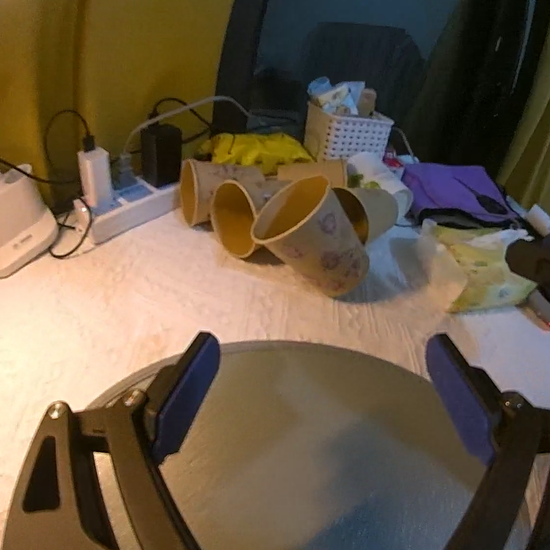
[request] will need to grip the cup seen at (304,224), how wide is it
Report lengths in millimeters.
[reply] About 58mm.
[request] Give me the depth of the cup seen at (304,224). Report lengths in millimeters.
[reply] About 196mm.
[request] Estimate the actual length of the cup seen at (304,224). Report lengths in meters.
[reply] About 0.101m.
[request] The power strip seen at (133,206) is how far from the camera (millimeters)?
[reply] About 274mm.
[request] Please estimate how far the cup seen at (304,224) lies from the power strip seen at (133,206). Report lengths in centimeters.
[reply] About 20.9cm.
